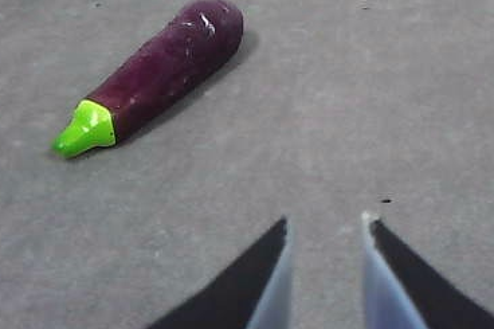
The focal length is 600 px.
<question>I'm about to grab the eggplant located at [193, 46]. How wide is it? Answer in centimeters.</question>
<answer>3.6 cm</answer>
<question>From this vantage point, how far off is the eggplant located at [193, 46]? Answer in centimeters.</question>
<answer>38.3 cm</answer>
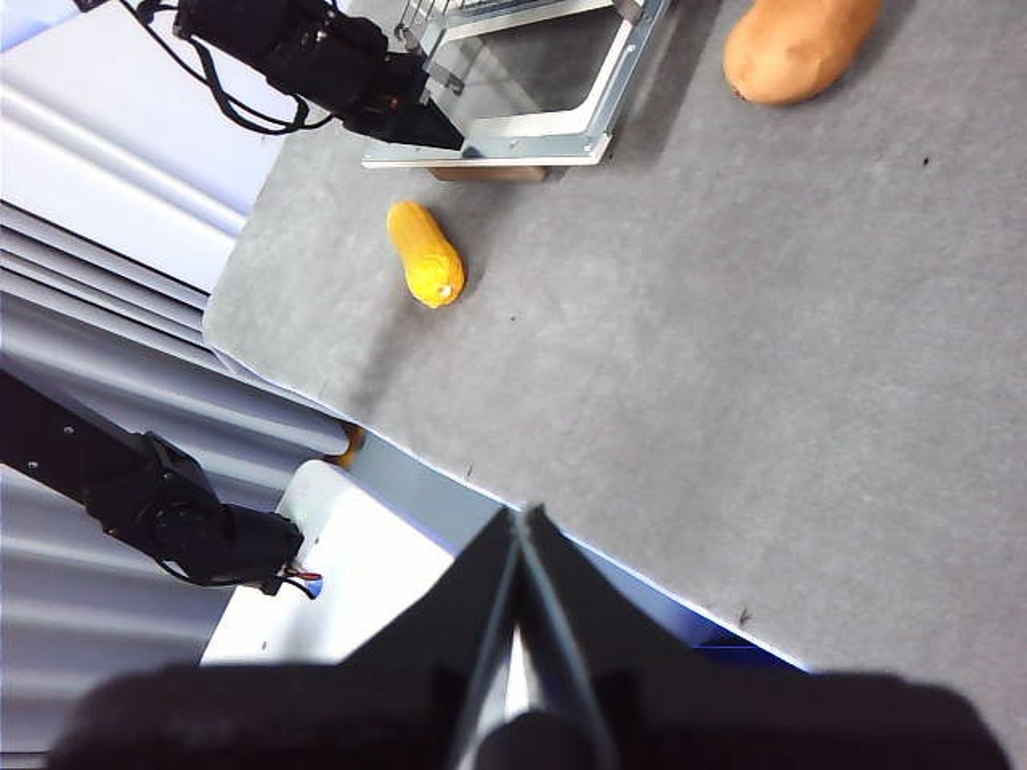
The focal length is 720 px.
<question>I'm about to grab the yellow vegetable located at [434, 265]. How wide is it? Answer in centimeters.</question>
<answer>4.0 cm</answer>
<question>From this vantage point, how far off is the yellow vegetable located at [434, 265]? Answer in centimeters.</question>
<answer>55.8 cm</answer>
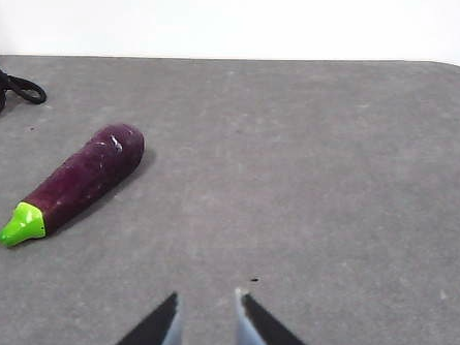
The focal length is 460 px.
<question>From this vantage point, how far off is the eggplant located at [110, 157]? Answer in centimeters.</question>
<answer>38.6 cm</answer>
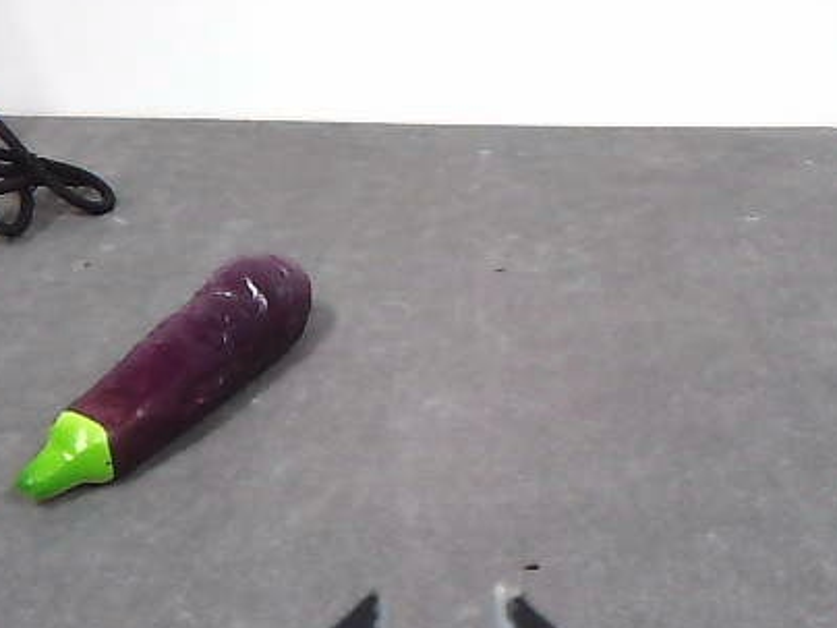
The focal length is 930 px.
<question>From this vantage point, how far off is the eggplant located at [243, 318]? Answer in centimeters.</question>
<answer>38.7 cm</answer>
